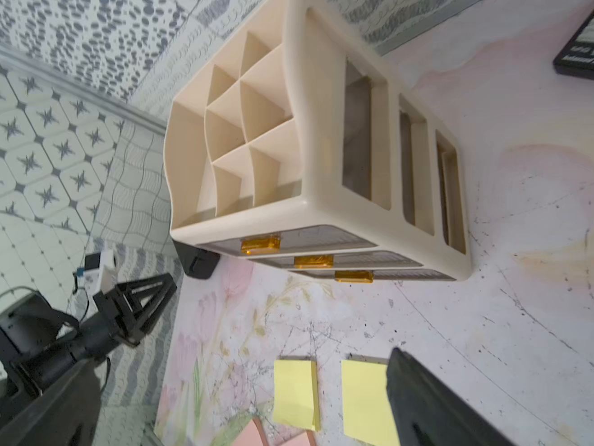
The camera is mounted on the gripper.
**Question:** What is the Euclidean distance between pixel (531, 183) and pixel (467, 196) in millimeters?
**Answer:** 54

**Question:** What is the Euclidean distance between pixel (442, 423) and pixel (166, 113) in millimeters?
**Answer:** 865

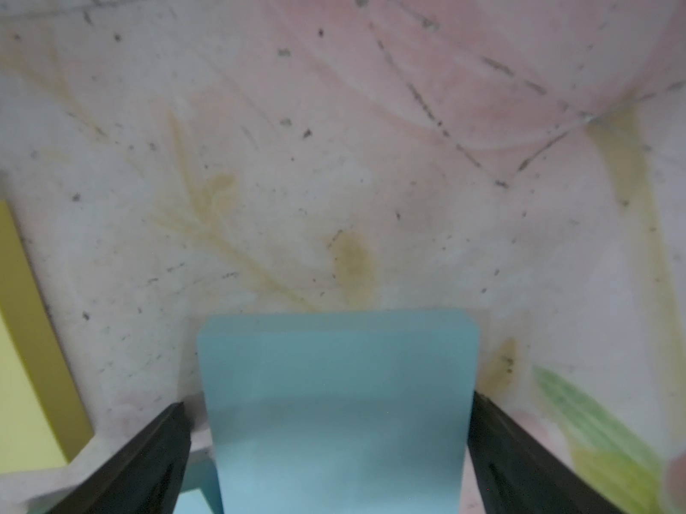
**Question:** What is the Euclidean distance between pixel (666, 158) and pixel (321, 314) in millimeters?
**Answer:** 101

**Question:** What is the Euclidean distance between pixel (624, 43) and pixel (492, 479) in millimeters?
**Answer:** 111

